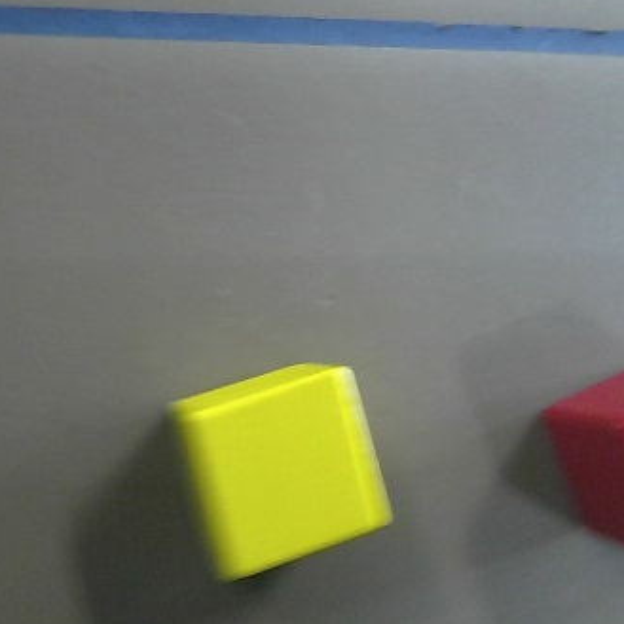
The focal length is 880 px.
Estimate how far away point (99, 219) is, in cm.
30.0
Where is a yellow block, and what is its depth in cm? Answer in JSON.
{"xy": [277, 444], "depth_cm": 25.7}
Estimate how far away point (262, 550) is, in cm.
25.4
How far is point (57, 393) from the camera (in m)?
0.294
